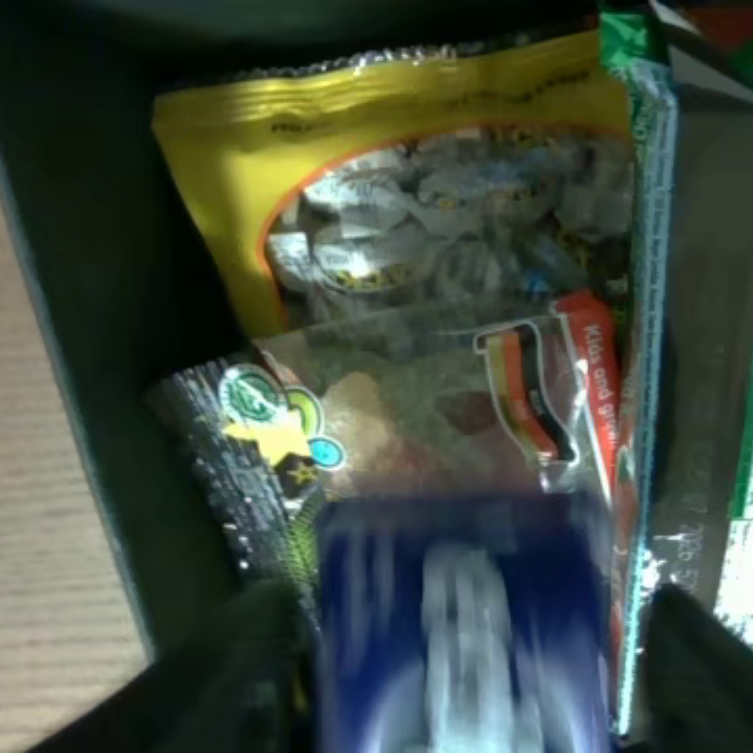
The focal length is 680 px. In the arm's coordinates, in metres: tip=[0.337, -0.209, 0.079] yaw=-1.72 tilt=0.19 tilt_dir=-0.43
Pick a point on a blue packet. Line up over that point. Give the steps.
Blue packet: at (463, 578)
Spot straight below the gripper: (455, 616)
Error right in the image ≈ 0.002 m
Error up in the image ≈ 0.003 m
Image right, in the arm's axes = (cos(yaw), sin(yaw)) = (cos(-1.72), sin(-1.72)) = (-0.149, -0.989)
Image up, in the arm's axes = (-sin(yaw), cos(yaw)) = (0.989, -0.149)
Move = error right · image right + error up · image up = 0.002 · (-0.149, -0.989) + 0.003 · (0.989, -0.149) = (0.003, -0.002) m
New position = tip + move = (0.337, -0.209) + (0.003, -0.002) = (0.340, -0.211) m
Length of the move = √(0.003² + (-0.002)²) = 0.004 m
Lined up already (within 0.02 m)? 0.004 < 0.02, so yes
